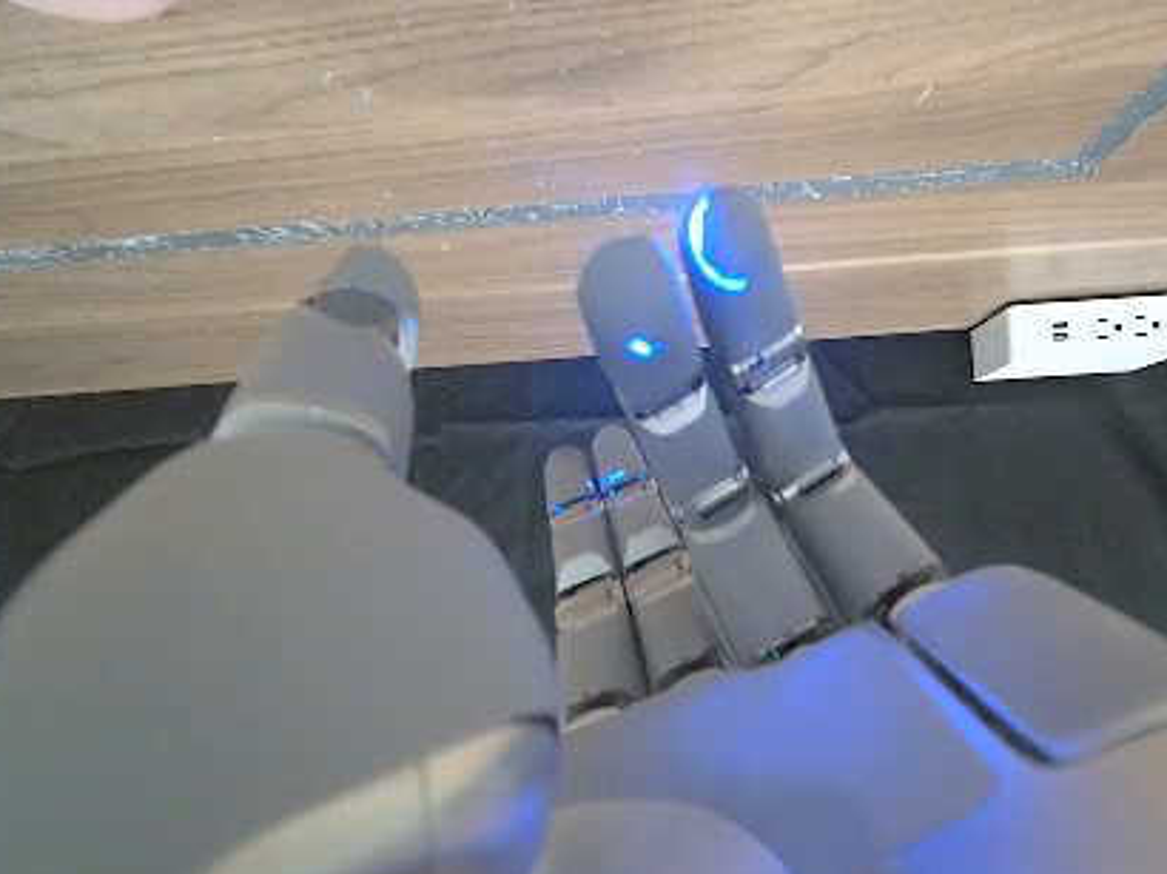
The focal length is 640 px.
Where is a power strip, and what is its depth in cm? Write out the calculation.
Location: (1085, 337)
Edges: (1076, 303), (1080, 374)
Apparent span = sqrt((1080 - 1076)^2 + (374 - 303)^2) = 71 px
Actual span: about 5.5 cm
Depth = focal length * actual span / apparent span = 640 * 5.5 / 71 = 49.6 cm
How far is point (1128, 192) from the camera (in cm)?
33.8
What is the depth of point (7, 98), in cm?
22.0
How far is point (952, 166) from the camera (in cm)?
30.1
